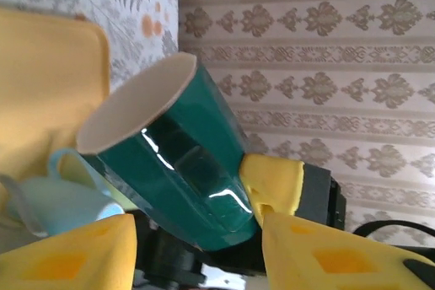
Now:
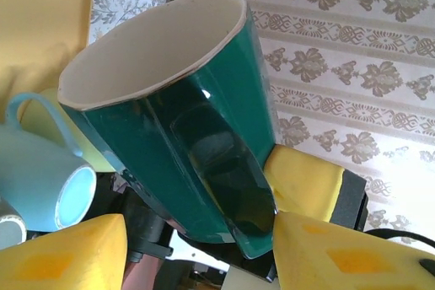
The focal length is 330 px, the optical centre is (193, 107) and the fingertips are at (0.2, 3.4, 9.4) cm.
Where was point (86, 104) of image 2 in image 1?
[98, 149]
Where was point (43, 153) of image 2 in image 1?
[78, 196]
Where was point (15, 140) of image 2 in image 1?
[56, 188]
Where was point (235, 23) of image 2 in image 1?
[189, 73]
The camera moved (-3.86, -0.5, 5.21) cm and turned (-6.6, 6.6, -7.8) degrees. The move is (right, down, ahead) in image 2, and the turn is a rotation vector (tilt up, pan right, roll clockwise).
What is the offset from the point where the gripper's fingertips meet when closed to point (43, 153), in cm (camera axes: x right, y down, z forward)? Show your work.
Match in image 1: (78, 196)
Lens distortion: small
Without the rotation = (78, 196) rotated by (6.6, -6.6, 7.8) degrees = (28, 140)
Parallax in x = 28 - 43 = -15 px
Pixels from centre = 28 - 193 = -165 px
Depth = (focal length * move right - pixels from centre * move ahead) / parallax = (330 * (-3.86) - (-165) * 5.21) / (-15) = (-1273.8 - (-859.65)) / (-15) = -414.15 / (-15) = 27.6 cm
Right of the camera = (x - centre x) * depth / focal length = (43 - 193) * 27.6 / 330 = -12.5 cm
Down from the camera = (y - centre y) * depth / focal length = (153 - 107) * 27.6 / 330 = 3.8 cm
Offset = (right, down, depth) - fingertips = (-12.5, 3.8, 27.6) - (0.2, 3.4, 9.4) = (-12.7, 0.4, 18.2) cm
Would the fingertips close on that exact spot? no
